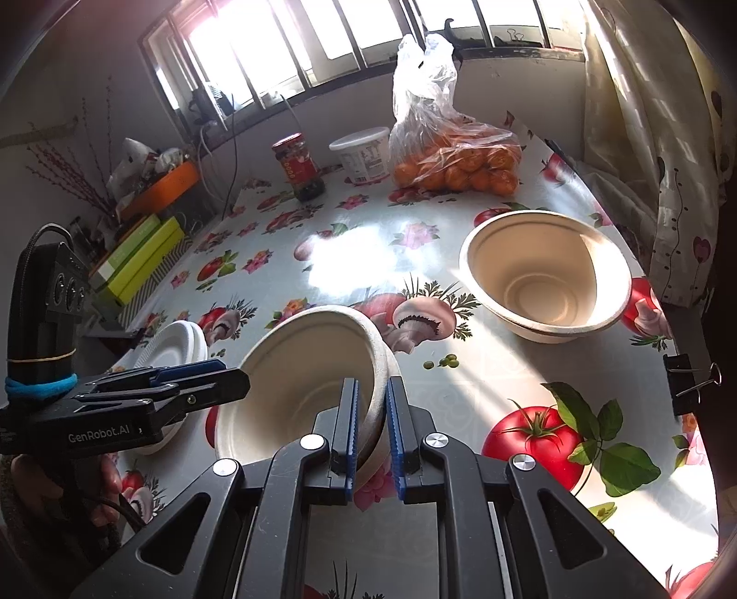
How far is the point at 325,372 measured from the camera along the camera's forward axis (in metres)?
0.19

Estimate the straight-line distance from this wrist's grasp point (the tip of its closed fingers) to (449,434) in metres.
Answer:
0.07

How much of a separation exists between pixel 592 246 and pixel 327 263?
288mm

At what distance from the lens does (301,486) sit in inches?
2.47

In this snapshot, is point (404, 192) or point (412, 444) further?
point (404, 192)

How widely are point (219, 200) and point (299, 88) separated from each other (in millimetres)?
435

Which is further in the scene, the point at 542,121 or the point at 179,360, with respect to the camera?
the point at 542,121

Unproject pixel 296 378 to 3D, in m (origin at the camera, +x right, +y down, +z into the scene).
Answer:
(-0.051, 0.047, 0.197)

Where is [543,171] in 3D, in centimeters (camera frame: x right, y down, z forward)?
(26.6, -21.4, 32.9)

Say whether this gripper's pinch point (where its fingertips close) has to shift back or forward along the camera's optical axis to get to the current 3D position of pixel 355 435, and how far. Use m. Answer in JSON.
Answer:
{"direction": "back", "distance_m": 0.040}

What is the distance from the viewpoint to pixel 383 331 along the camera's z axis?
0.799 feet

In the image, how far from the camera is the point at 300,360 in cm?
19.5

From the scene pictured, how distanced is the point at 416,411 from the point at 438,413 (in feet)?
0.30

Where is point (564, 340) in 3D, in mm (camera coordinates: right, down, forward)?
(129, 18, 154)

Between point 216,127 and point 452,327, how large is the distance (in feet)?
2.72

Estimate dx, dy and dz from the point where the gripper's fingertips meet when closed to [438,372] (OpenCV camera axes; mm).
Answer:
(50, 7, 69)

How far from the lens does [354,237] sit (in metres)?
0.36

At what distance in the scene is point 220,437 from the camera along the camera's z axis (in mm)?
156

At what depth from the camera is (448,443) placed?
7.7cm

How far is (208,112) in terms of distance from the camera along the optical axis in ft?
1.85

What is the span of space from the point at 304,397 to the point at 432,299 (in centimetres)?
13.7

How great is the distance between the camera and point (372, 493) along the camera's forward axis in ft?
0.50

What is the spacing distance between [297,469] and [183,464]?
0.779 feet

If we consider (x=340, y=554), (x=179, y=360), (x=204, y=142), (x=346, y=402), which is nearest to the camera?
(x=346, y=402)

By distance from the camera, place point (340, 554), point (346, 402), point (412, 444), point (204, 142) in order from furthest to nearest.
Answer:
1. point (204, 142)
2. point (340, 554)
3. point (346, 402)
4. point (412, 444)

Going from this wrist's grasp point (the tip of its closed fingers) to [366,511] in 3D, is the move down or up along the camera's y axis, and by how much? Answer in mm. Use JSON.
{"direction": "down", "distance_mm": 87}

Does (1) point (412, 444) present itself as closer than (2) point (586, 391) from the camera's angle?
Yes
